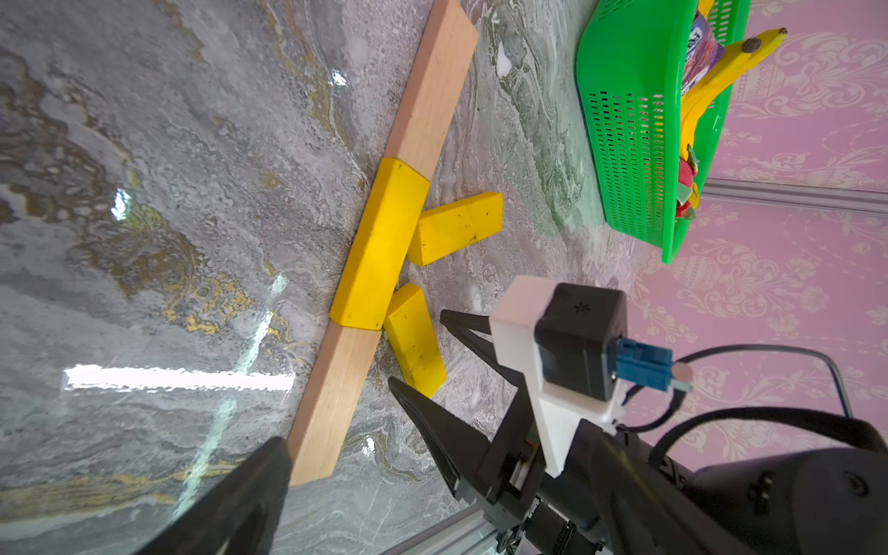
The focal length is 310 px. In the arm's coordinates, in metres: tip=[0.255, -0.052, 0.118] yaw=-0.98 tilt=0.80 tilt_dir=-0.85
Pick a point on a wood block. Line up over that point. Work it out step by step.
Wood block: pixel (347, 351)
Spot straight below the gripper: (294, 319)
Error right in the image ≈ 0.020 m
Error up in the image ≈ -0.022 m
Image right, in the arm's axes = (cos(yaw), sin(yaw)) = (cos(-0.98), sin(-0.98)) = (0.557, -0.830)
Image up, in the arm's axes = (-sin(yaw), cos(yaw)) = (0.830, 0.557)
Move = error right × image right + error up × image up = 0.020 × (0.557, -0.830) + (-0.022) × (0.830, 0.557) = (-0.007, -0.029) m
New position = tip + move = (0.255, -0.052) + (-0.007, -0.029) = (0.248, -0.081) m
Length of the move = √((-0.007)² + (-0.029)²) = 0.030 m
Already lined up (within 0.02 m)? 0.030 ≥ 0.02, so no
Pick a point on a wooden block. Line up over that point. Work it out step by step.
Wooden block: pixel (411, 338)
Spot straight below the gripper: (294, 319)
Error right in the image ≈ 0.068 m
Error up in the image ≈ -0.036 m
Image right, in the arm's axes = (cos(yaw), sin(yaw)) = (cos(-0.98), sin(-0.98)) = (0.557, -0.830)
Image up, in the arm's axes = (-sin(yaw), cos(yaw)) = (0.830, 0.557)
Move = error right × image right + error up × image up = 0.068 × (0.557, -0.830) + (-0.036) × (0.830, 0.557) = (0.008, -0.076) m
New position = tip + move = (0.255, -0.052) + (0.008, -0.076) = (0.263, -0.128) m
Length of the move = √(0.008² + (-0.076)²) = 0.076 m
Already lined up (within 0.02 m)? 0.076 ≥ 0.02, so no
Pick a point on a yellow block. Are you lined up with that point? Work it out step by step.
Yellow block: pixel (399, 191)
Spot straight below the gripper: (294, 319)
Error right in the image ≈ 0.061 m
Error up in the image ≈ 0.058 m
Image right, in the arm's axes = (cos(yaw), sin(yaw)) = (cos(-0.98), sin(-0.98)) = (0.557, -0.830)
Image up, in the arm's axes = (-sin(yaw), cos(yaw)) = (0.830, 0.557)
Move = error right × image right + error up × image up = 0.061 × (0.557, -0.830) + 0.058 × (0.830, 0.557) = (0.082, -0.018) m
New position = tip + move = (0.255, -0.052) + (0.082, -0.018) = (0.337, -0.070) m
Length of the move = √(0.082² + (-0.018)²) = 0.084 m
Lined up (within 0.02 m)? 0.084 ≥ 0.02, so no
